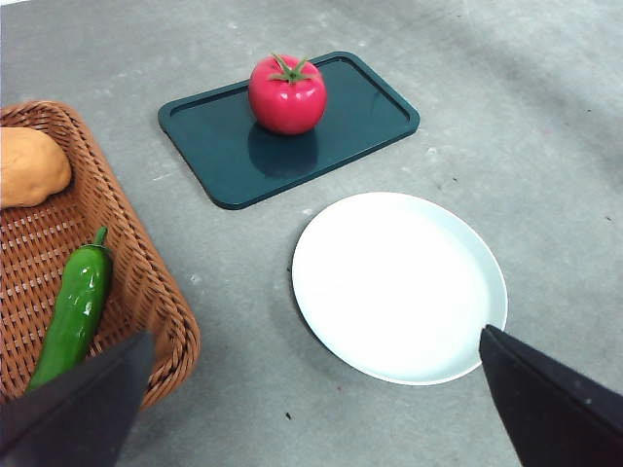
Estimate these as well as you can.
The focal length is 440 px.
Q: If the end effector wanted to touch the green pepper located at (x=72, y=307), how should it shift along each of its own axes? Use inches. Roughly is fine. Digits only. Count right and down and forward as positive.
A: (-7, 3, 7)
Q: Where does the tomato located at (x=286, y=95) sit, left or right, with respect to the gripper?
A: left
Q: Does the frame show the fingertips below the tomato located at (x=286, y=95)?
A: Yes.
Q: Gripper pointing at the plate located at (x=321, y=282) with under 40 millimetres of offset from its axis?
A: No.
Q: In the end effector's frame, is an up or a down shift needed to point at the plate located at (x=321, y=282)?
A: down
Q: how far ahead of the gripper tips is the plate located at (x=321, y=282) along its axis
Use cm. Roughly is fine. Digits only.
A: 24
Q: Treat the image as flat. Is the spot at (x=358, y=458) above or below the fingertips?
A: Below.
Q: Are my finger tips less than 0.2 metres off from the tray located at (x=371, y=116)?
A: No.
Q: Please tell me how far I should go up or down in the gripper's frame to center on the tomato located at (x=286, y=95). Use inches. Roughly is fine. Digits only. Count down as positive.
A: -2
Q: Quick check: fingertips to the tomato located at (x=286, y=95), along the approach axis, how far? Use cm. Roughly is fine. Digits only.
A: 35
